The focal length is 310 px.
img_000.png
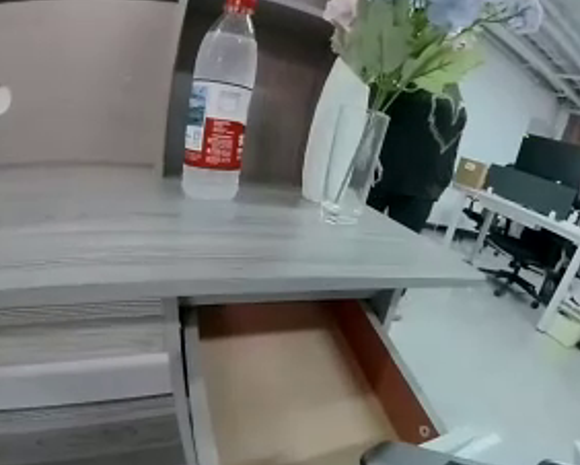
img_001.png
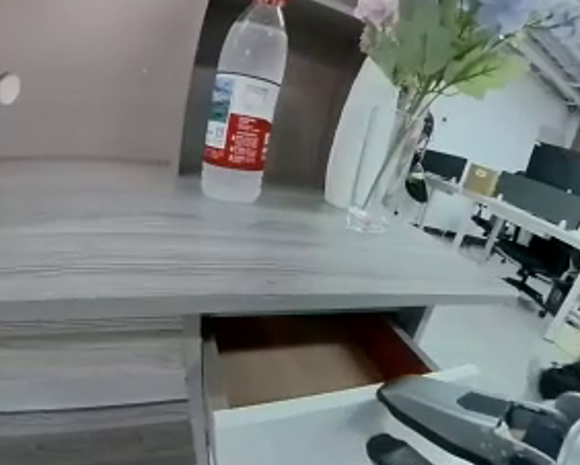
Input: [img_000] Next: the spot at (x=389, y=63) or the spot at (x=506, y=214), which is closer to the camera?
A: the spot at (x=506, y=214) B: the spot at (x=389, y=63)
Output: B: the spot at (x=389, y=63)
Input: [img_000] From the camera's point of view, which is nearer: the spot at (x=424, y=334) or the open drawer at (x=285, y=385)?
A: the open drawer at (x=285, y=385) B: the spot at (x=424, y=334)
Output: A: the open drawer at (x=285, y=385)
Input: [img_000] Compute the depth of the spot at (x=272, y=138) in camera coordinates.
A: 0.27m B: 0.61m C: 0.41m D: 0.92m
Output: B: 0.61m
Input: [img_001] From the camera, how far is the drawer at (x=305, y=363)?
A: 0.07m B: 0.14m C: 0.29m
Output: C: 0.29m
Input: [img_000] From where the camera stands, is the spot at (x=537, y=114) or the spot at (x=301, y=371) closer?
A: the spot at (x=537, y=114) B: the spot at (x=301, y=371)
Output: B: the spot at (x=301, y=371)
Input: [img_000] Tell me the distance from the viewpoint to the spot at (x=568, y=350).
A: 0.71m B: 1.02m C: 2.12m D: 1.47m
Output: D: 1.47m
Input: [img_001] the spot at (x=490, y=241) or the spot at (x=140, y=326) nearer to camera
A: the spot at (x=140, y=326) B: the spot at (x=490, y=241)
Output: A: the spot at (x=140, y=326)
